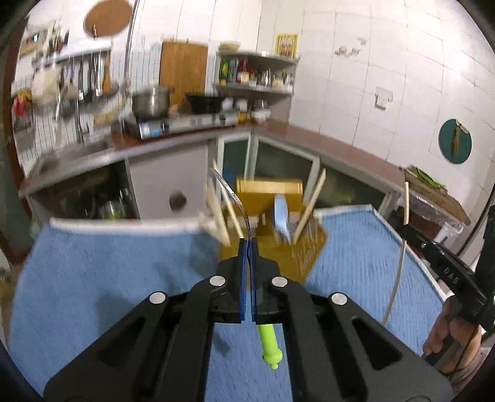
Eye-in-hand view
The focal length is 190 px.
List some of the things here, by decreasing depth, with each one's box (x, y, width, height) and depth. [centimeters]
- wooden cutting board: [159, 41, 49, 71]; 120.1 cm
- gas stove: [125, 111, 113, 29]; 92.2 cm
- steel pot: [132, 87, 42, 33]; 89.6 cm

